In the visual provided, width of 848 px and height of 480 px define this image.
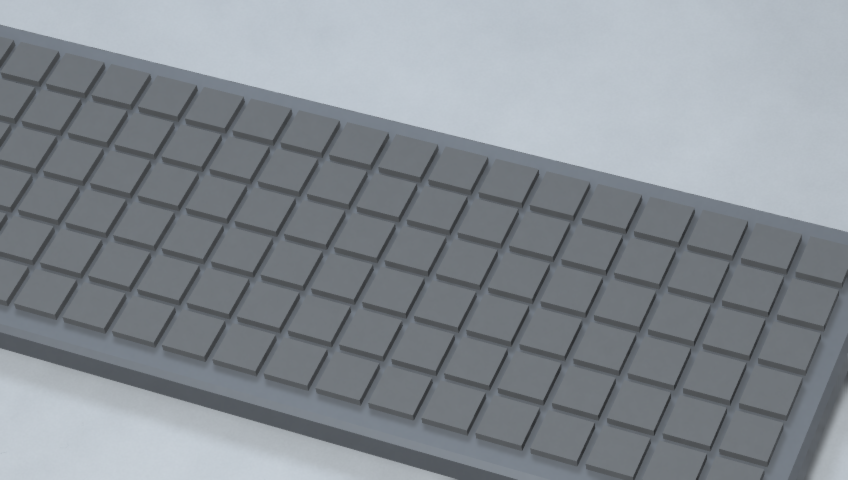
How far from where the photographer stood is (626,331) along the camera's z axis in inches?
37.25

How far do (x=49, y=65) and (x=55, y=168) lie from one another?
0.05 m

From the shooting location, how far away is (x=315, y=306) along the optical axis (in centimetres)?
96.7

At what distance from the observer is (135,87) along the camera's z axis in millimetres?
1042

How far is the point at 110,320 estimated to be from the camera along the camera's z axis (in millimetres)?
974

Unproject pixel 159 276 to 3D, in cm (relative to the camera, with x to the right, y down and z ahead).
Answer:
(-9.0, 1.2, 98.3)

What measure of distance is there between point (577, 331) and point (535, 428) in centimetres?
4.0

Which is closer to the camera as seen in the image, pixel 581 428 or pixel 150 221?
pixel 581 428

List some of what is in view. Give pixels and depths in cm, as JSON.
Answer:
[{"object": "keyboard", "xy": [404, 282], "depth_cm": 97.0}]

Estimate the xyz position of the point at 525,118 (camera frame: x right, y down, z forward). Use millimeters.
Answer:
(36, -44, 1034)

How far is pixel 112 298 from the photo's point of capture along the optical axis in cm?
97.9

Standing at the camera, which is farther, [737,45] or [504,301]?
[737,45]

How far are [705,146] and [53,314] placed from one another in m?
0.24

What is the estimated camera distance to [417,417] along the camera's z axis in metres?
0.94

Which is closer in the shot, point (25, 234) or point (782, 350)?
point (782, 350)

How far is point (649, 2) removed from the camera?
1065 millimetres

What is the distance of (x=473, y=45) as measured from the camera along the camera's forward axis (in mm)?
1060

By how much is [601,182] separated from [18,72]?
222mm
